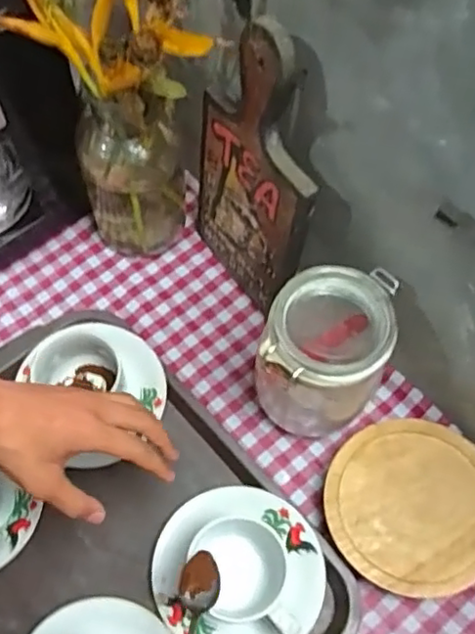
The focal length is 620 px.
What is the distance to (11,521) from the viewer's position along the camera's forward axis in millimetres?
533

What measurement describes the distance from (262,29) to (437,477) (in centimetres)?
38.5

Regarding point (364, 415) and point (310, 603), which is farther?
point (364, 415)

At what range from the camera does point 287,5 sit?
0.45 metres

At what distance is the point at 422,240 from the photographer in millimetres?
481

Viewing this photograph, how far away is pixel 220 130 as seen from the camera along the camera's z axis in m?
0.55

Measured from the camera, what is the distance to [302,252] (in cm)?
55.5

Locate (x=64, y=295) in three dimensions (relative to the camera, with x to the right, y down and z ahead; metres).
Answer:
(-0.186, -0.022, 0.660)

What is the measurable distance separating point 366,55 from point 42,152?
417 millimetres

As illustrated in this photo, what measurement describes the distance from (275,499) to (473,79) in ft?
1.17

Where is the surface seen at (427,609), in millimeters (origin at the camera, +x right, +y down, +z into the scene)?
(166, 254, 521)

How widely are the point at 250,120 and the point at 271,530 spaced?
1.117 ft

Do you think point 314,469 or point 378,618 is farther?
point 314,469

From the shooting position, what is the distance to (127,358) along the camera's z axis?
60.1 centimetres

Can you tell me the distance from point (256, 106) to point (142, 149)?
13.2 centimetres

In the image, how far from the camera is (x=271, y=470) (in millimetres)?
579

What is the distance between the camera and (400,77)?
0.41 metres

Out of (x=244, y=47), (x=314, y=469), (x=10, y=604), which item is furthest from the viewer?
(x=314, y=469)

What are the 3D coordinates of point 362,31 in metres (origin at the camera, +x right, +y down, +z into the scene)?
(0.077, -0.176, 0.417)

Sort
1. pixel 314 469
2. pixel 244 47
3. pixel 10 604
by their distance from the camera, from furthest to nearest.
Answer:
pixel 314 469, pixel 10 604, pixel 244 47

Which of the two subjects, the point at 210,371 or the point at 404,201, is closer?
the point at 404,201

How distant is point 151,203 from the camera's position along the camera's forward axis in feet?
2.27

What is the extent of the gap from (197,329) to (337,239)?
0.18 metres
